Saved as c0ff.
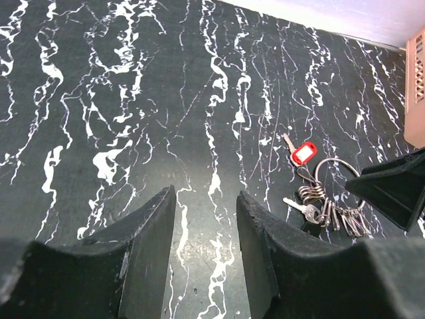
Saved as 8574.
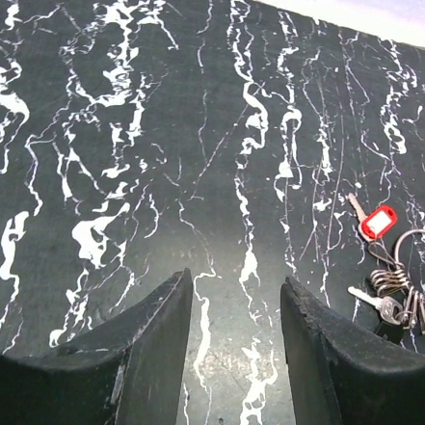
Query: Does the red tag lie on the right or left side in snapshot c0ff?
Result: Right.
